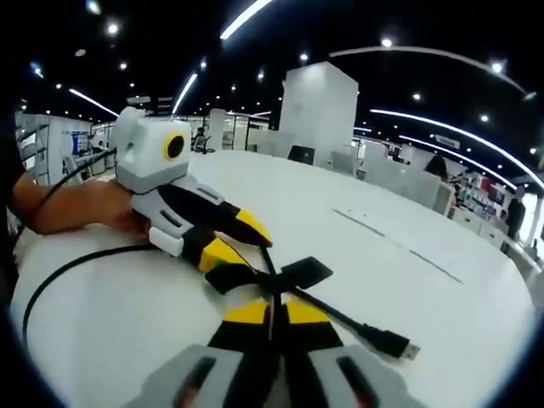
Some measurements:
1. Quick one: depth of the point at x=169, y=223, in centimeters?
Somewhere near 13.0 centimeters.
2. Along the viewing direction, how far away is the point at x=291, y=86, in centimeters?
Roughly 275.9 centimeters.
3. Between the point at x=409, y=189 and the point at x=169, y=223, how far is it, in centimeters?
Estimated: 101.3 centimeters.
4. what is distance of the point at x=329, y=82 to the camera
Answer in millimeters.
It's 2245 millimeters away.
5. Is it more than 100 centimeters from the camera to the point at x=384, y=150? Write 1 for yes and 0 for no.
1
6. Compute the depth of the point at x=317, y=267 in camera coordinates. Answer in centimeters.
Estimated at 17.7 centimeters.
